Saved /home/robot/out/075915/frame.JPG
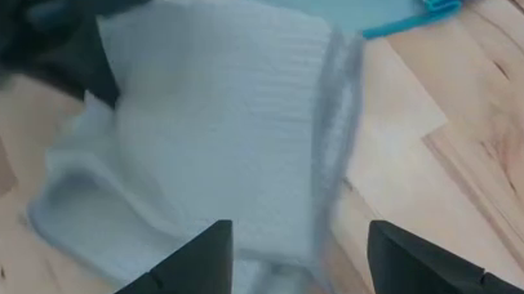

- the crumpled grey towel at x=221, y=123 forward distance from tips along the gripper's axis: 15.0 cm
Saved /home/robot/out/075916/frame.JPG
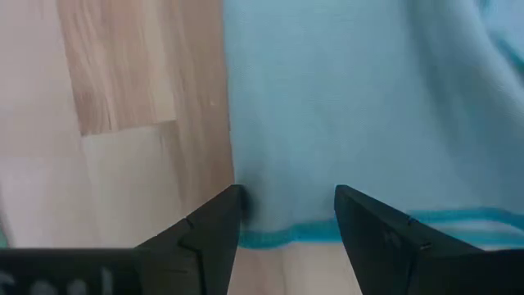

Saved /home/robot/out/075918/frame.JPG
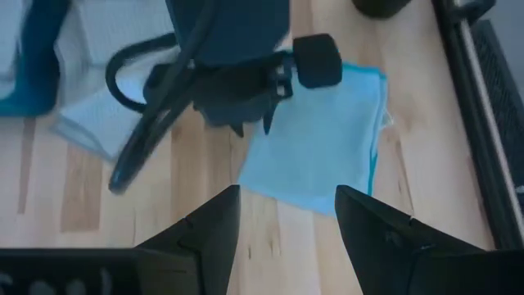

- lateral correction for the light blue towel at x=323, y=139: right
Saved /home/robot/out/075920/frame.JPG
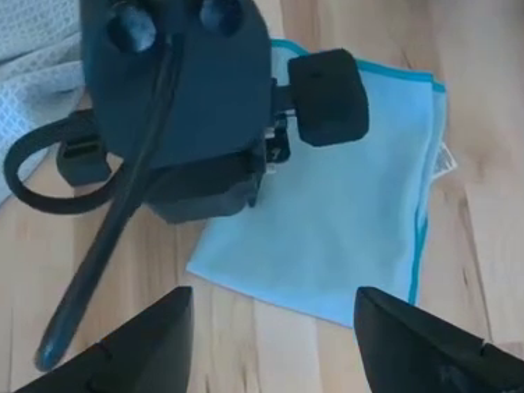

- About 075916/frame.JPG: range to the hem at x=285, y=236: 11.7 cm
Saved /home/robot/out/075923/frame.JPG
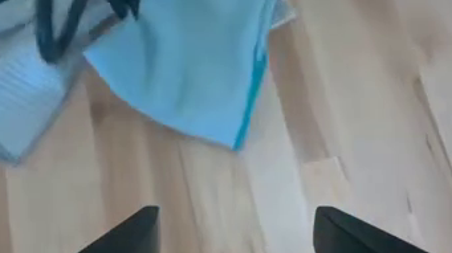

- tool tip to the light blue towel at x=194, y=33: 31.6 cm
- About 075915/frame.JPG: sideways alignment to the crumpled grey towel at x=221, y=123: 3.4 cm left
